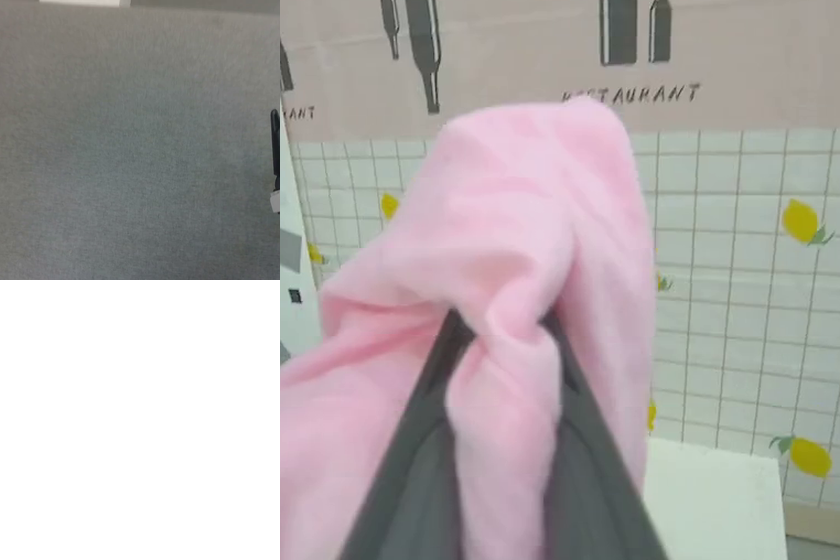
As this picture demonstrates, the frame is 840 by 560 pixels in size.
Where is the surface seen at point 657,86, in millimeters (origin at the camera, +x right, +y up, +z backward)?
(121, 247, -698)

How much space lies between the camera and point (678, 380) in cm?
84.2

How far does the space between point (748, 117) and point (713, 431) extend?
0.460 metres

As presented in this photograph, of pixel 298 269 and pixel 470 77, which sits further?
pixel 298 269

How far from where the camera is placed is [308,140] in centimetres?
84.9

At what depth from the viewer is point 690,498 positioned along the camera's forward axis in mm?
770

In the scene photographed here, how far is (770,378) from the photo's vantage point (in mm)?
803

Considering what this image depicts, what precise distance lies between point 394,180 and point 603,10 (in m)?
0.395

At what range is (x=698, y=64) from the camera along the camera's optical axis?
0.679 m

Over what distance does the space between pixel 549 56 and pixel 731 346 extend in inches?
18.64

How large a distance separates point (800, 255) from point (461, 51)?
20.80 inches

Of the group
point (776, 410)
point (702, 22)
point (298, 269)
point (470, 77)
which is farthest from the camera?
point (298, 269)

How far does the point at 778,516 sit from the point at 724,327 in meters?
0.253

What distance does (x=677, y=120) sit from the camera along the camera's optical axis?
0.708 m

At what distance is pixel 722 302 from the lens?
0.780 meters

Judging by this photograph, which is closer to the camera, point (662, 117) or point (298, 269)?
point (662, 117)

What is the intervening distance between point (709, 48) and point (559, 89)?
18.9 centimetres

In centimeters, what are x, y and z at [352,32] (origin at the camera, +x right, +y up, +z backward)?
(-31.1, 37.6, -76.3)

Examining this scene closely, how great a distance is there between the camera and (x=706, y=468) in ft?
2.724

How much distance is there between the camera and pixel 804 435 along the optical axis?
819 millimetres

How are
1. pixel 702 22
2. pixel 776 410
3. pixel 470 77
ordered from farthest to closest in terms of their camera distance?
1. pixel 776 410
2. pixel 470 77
3. pixel 702 22

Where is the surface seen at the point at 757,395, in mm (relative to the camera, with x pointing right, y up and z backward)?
(279, -163, -817)
